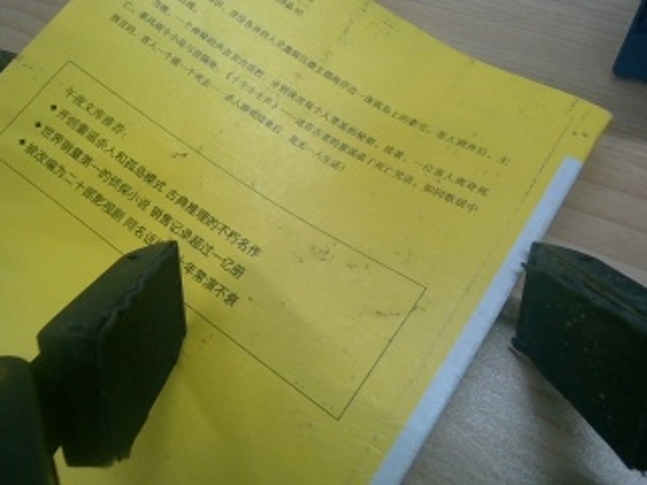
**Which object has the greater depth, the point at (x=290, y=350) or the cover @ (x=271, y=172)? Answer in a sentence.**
When the point at (x=290, y=350) and the cover @ (x=271, y=172) are compared by camera distance, the farther is the cover @ (x=271, y=172).

